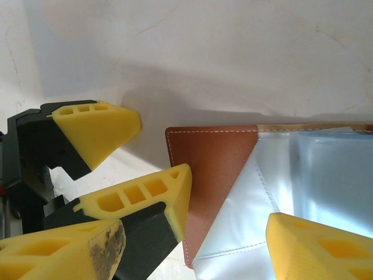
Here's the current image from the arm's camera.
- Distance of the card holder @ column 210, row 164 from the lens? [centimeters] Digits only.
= 13.5
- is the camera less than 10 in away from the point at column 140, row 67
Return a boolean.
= true
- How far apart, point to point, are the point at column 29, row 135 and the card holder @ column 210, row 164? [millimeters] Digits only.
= 119
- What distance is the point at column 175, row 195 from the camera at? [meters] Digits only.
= 0.112
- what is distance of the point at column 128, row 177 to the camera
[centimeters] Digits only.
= 21.8
